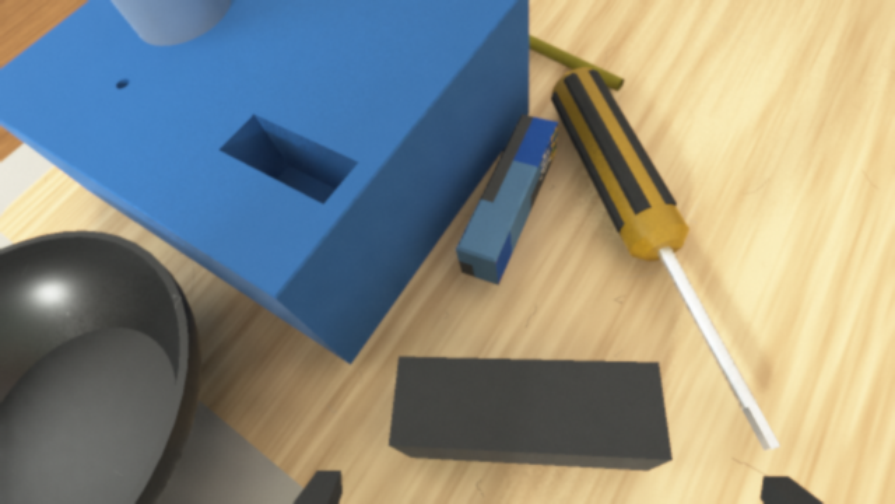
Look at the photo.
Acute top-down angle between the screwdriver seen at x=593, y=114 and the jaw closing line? around 75 degrees
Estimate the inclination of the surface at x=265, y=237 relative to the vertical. around 90 degrees
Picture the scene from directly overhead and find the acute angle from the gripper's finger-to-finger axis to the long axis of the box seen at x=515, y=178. around 66 degrees
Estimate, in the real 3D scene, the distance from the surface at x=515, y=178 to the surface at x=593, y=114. around 3.4cm
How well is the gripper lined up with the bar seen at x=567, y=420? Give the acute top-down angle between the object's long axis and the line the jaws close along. around 3 degrees
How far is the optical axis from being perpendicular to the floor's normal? around 60 degrees
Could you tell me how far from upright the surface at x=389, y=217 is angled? around 0 degrees
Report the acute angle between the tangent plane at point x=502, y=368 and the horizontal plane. around 0 degrees
